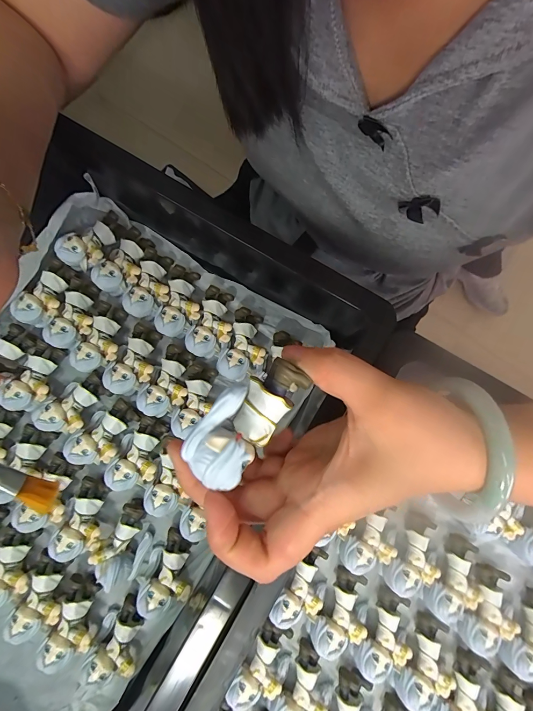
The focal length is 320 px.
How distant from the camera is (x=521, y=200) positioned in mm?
180

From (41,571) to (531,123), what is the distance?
0.424 meters

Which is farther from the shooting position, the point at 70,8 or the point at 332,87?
the point at 70,8

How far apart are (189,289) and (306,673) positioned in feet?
1.057

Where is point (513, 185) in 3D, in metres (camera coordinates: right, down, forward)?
(0.135, -0.092, 0.175)

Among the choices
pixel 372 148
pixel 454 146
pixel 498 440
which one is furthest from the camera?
pixel 372 148

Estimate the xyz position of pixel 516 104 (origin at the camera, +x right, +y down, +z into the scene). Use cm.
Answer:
(11.6, -11.6, 14.8)

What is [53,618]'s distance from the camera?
246 millimetres

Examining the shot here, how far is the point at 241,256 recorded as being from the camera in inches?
12.09

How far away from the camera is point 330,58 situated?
0.182 meters

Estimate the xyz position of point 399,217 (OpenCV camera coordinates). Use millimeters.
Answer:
(93, -97, 224)

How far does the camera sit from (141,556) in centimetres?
26.3

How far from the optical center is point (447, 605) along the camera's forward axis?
0.808 feet

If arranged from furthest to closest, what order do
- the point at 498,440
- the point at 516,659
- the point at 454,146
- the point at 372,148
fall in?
the point at 516,659, the point at 372,148, the point at 454,146, the point at 498,440

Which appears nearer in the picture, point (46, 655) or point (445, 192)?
point (445, 192)

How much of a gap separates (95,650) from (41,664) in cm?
3.6

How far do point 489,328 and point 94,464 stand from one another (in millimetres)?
1528

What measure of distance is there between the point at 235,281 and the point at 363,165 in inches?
5.61

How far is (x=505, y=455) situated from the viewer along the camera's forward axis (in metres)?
0.130

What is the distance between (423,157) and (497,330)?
1421mm

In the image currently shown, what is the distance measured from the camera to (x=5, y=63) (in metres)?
0.187

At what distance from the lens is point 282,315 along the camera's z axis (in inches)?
11.91

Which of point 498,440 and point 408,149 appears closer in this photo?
point 498,440
